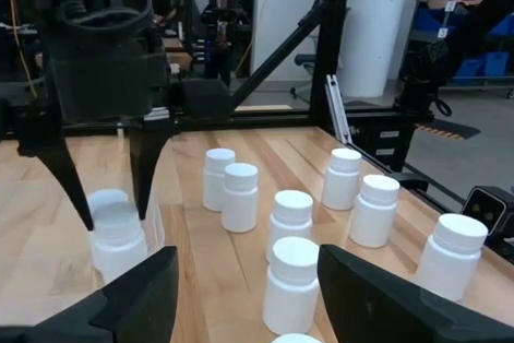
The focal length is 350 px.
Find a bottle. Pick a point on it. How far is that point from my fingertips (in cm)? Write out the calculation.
Where the fingertips would meet: at (252, 261), depth ≈ 11.0 cm
Bottle: at (375, 201), depth ≈ 35.5 cm
Forward = object depth − fingertip depth = 35.5 − 11.0 = 24.5 cm
Right of the fingertips ≈ 14.7 cm
Down from the fingertips ≈ -1.7 cm
Total distance = √(forward² + right² + down²) = √(24.5² + 14.7² + (-1.7)²) = 28.6 cm
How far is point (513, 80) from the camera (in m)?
4.467
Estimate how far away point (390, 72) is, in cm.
452.5
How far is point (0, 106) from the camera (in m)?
0.205
